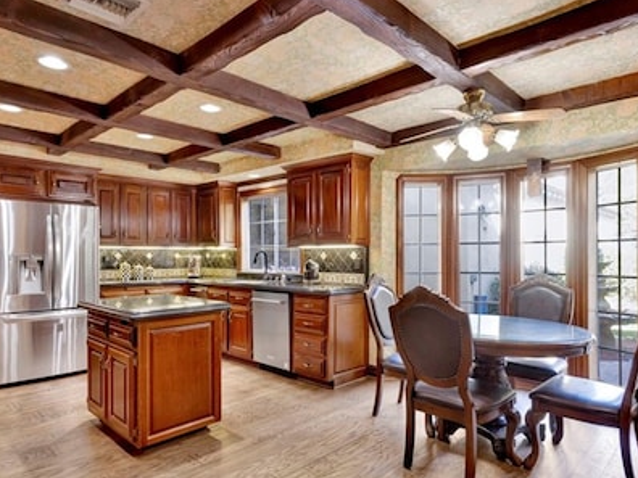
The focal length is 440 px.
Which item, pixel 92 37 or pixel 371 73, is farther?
pixel 371 73

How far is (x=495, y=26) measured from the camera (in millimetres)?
2442

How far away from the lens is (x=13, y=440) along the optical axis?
2881 mm

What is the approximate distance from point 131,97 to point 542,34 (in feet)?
8.73

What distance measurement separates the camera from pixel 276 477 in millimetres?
2452

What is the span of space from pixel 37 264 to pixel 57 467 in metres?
2.52

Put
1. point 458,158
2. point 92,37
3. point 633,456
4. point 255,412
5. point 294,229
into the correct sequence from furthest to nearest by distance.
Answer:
point 294,229 → point 458,158 → point 255,412 → point 633,456 → point 92,37

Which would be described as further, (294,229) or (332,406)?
(294,229)

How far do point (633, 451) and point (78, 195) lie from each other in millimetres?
5439

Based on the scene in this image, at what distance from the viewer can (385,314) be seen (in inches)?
149

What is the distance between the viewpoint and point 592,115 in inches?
132

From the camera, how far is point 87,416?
131 inches

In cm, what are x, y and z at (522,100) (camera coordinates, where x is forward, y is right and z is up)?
(355, 159, 108)

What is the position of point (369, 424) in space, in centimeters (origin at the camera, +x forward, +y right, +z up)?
(325, 37, -139)

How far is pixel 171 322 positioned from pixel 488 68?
2488 mm

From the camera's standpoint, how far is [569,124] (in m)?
3.47

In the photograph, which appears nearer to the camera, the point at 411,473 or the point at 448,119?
the point at 411,473

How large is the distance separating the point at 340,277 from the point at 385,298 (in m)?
1.23

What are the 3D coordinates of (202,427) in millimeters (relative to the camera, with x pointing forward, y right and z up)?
(3022, -827, -1333)

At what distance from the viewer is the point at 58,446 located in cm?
279

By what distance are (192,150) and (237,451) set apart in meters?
3.25

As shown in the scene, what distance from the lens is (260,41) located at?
224cm

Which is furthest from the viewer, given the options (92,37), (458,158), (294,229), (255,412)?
(294,229)
